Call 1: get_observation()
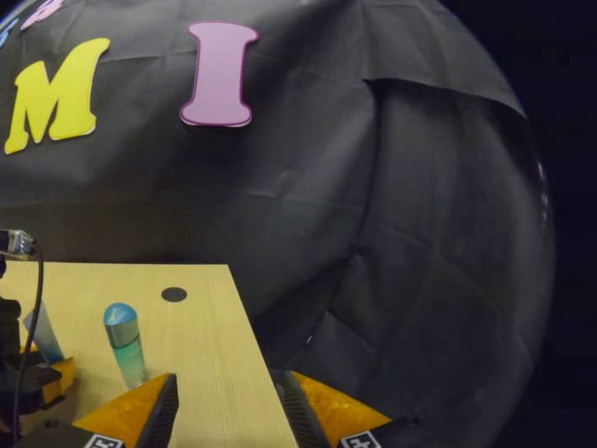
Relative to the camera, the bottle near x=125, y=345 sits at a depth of 22.7 centimetres.
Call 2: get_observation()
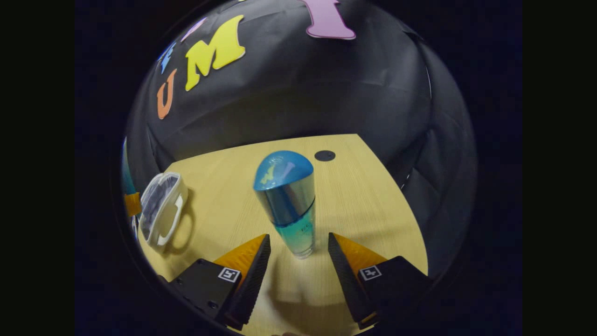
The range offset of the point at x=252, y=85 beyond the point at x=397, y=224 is 22.5 centimetres.
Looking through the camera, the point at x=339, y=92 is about 44.5 centimetres away.
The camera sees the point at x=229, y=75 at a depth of 39.8 centimetres.
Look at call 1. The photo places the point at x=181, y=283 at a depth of 57.5 centimetres.
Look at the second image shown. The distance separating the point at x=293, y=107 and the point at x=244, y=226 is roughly 47.6 centimetres.
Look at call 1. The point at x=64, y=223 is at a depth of 53.9 centimetres.
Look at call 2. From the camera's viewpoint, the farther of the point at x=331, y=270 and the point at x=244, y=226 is the point at x=244, y=226.
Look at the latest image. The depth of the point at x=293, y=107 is 49.9 centimetres.
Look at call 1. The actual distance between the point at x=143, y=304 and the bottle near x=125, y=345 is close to 27.0 centimetres.
